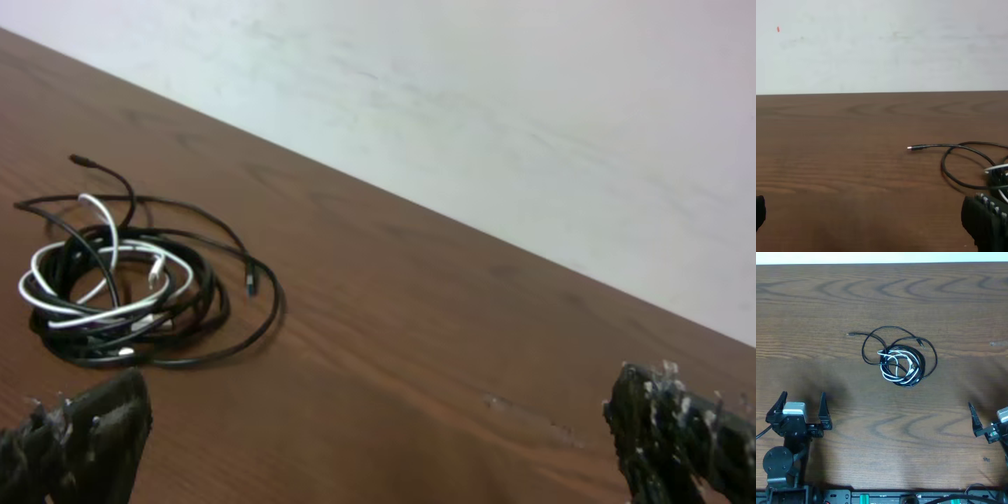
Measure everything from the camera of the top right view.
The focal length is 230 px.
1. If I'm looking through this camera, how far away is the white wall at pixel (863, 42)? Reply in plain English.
About 54.8 cm.
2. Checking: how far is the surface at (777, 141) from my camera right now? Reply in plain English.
Looks like 41.6 cm.
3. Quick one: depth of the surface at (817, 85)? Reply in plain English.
Depth: 59.4 cm.
